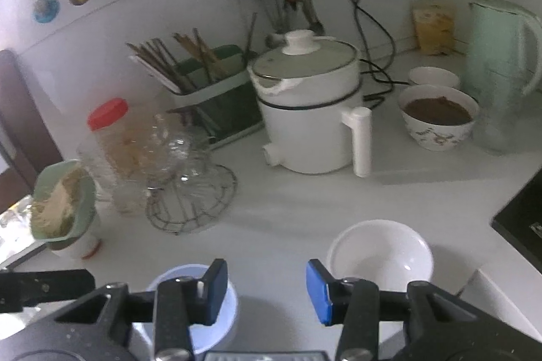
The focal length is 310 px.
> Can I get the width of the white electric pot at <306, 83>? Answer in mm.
Roughly 155 mm.
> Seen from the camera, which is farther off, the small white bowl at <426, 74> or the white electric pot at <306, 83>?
The small white bowl.
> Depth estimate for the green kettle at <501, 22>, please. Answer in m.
Roughly 0.406 m.
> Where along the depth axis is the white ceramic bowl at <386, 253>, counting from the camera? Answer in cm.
Roughly 37.2 cm.
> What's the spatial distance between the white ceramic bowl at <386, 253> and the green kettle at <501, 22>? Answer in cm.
Roughly 49.6 cm.
